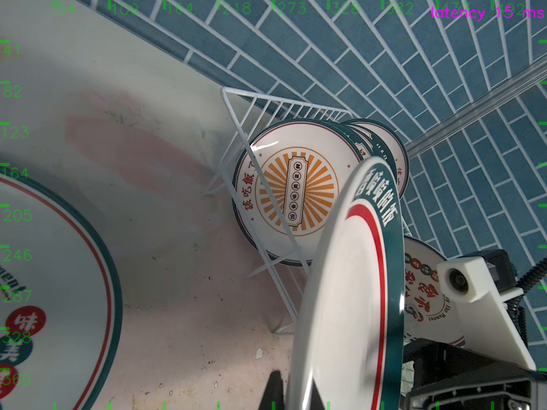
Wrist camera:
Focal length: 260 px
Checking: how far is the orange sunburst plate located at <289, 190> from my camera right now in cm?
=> 35.3
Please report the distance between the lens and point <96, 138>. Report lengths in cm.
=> 28.6
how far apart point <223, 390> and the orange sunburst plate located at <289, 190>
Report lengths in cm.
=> 22.9
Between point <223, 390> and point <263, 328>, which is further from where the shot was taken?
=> point <263, 328>
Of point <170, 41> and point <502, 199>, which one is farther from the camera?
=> point <502, 199>
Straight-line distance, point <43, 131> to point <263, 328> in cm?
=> 28.9
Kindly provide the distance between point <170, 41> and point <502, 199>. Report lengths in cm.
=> 76.9
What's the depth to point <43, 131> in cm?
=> 25.6
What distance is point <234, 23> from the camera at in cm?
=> 42.5
